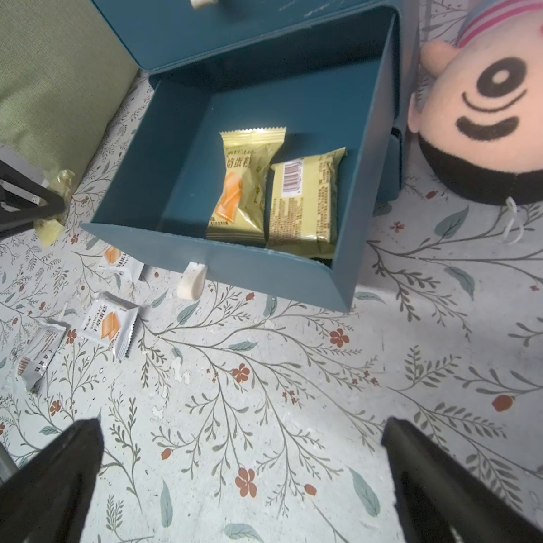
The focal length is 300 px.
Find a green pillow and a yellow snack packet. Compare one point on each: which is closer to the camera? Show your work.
Green pillow: pixel (38, 55), depth ≈ 46.9 cm
Yellow snack packet: pixel (304, 178), depth ≈ 21.2 cm
Compare the depths: 21.2 < 46.9
Closer: yellow snack packet
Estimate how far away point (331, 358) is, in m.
0.240
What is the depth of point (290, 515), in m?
0.209
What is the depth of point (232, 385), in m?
0.266
